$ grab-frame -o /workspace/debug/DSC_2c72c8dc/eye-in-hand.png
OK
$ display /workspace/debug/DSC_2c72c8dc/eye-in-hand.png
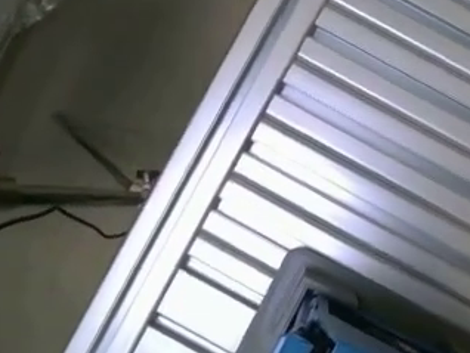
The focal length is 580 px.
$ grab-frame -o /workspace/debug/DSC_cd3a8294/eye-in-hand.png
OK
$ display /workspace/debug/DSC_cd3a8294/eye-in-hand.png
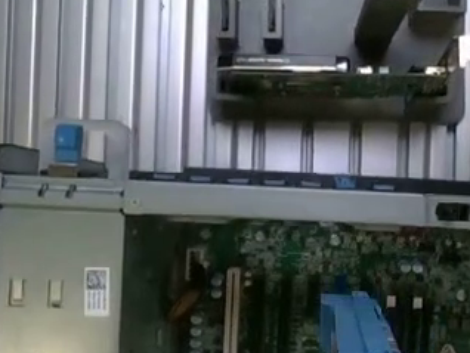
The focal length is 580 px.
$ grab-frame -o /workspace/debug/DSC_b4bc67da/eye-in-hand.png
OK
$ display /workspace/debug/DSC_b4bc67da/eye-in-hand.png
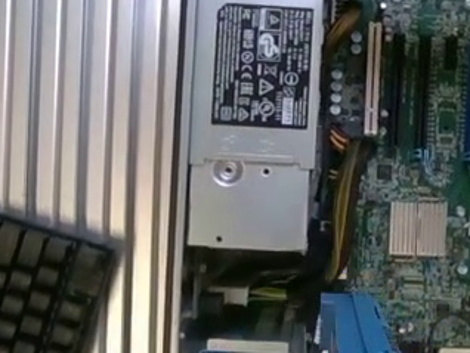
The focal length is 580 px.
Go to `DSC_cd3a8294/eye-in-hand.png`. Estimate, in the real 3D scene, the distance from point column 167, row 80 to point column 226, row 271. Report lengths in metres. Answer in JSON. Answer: {"answer_m": 0.16}
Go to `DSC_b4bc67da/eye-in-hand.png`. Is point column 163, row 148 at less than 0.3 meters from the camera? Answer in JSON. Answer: {"answer": false}
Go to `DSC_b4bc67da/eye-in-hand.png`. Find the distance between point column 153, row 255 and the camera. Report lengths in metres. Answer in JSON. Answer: {"answer_m": 0.49}
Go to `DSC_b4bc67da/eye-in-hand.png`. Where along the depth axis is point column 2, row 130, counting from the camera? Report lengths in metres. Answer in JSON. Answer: {"answer_m": 0.51}
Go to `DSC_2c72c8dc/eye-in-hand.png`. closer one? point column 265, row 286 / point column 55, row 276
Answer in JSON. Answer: {"answer": "point column 265, row 286"}
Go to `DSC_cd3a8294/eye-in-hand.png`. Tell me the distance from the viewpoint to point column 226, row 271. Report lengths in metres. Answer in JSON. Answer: {"answer_m": 0.45}
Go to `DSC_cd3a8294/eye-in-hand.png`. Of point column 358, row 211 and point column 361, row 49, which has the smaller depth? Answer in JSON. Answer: {"answer": "point column 358, row 211"}
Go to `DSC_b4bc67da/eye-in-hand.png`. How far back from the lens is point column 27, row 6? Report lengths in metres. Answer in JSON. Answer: {"answer_m": 0.51}
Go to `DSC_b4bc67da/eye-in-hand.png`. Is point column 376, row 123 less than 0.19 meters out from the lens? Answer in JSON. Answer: {"answer": false}
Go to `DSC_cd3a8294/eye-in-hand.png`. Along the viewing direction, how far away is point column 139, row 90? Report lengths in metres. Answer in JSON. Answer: {"answer_m": 0.49}
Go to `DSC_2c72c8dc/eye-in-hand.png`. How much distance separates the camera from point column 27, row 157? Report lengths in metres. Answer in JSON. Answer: {"answer_m": 1.31}
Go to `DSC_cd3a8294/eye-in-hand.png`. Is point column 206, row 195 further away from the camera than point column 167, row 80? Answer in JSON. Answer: {"answer": false}
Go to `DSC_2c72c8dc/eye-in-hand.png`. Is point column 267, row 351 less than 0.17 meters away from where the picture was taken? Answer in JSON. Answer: {"answer": false}
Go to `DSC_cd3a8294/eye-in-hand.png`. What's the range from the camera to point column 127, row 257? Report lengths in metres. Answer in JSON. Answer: {"answer_m": 0.32}
